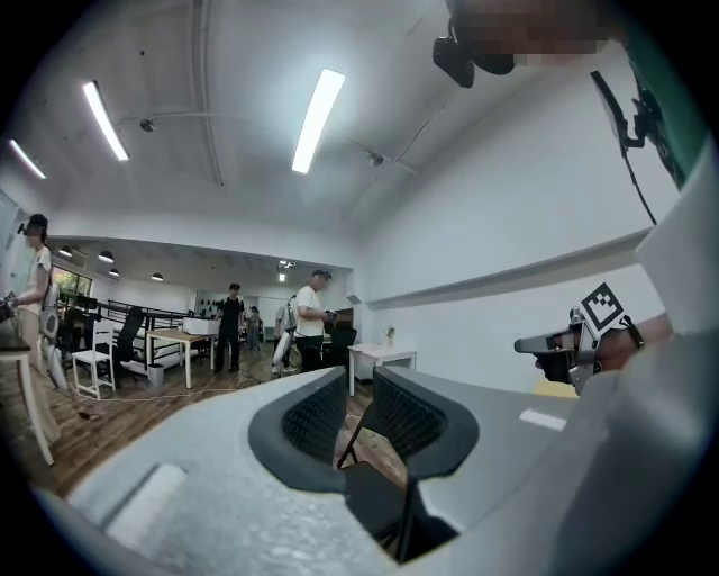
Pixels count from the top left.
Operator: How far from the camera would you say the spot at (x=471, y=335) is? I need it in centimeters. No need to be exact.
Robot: 145 cm.
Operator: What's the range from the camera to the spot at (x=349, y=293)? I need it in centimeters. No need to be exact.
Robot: 338 cm.
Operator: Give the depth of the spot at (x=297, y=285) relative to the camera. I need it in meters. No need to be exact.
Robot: 6.26 m.
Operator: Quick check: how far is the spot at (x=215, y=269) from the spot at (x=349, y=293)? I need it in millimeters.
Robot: 5397 mm.
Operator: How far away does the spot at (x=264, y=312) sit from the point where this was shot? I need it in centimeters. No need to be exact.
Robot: 576 cm.
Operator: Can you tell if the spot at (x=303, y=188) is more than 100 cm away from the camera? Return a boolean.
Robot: True
